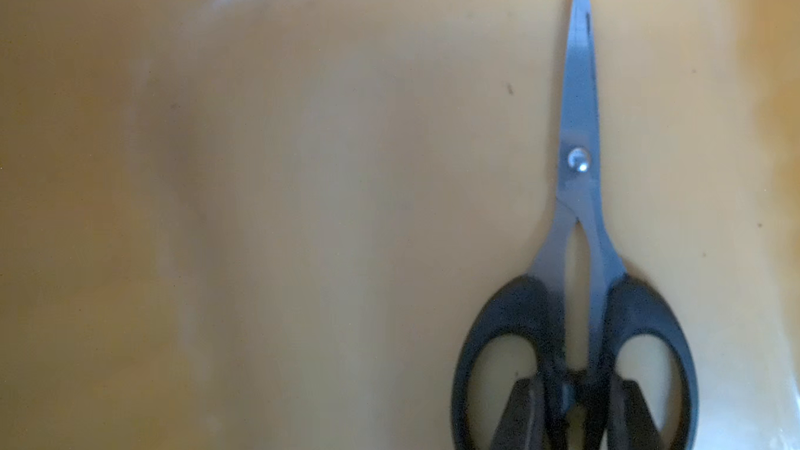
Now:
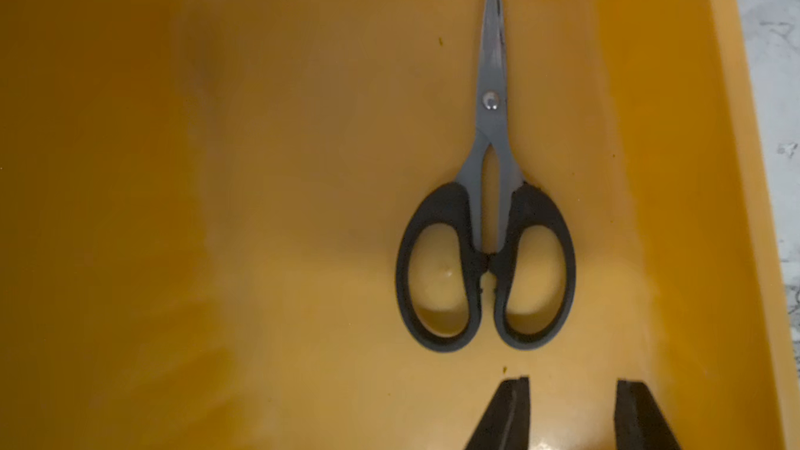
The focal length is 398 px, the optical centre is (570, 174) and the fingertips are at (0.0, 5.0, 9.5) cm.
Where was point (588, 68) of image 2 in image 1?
[713, 98]
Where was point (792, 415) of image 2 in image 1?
out of view
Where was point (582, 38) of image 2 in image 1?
[704, 56]
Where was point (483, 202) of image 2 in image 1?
[567, 301]
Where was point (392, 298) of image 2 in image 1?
[442, 446]
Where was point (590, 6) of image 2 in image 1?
[718, 12]
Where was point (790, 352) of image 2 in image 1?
out of view
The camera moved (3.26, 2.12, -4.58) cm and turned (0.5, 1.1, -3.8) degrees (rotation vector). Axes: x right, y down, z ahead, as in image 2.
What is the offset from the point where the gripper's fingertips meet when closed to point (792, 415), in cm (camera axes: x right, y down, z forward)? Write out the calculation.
Match in image 1: out of view, so can't triangulate
Depth by eye ≈ 8.3 cm
Right of the camera ≈ 4.7 cm
Down from the camera ≈ 4.7 cm
Offset = (right, down, depth) - fingertips = (4.7, 4.7, 8.3) - (0.0, 5.0, 9.5) = (4.7, -0.3, -1.2) cm
Would closing now pinch that exact spot? maybe
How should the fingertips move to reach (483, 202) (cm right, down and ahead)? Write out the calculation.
Match in image 1: (567, 301)
Lens distortion: small
Corrected for the turn = (567, 301) rotated by (-0.5, -1.1, 3.8) degrees = (551, 304)
Disparity in y = 304 - 202 = 102 px
Pixels from centre = 304 - 174 = 130 px
Depth = (focal length * move down - pixels from centre * move ahead) / disparity = (398 * 2.12 - 130 * (-4.58)) / 102 = (843.76 - (-595.4)) / 102 = 1439.16 / 102 = 14.1 cm
Right of the camera = (x - centre x) * depth / focal length = (483 - 570) * 14.1 / 398 = -3.1 cm
Down from the camera = (y - centre y) * depth / focal length = (202 - 174) * 14.1 / 398 = 1.0 cm
Offset = (right, down, depth) - fingertips = (-3.1, 1.0, 14.1) - (0.0, 5.0, 9.5) = (-3.1, -4.0, 4.6) cm
Would closing now pinch that exact spot? no
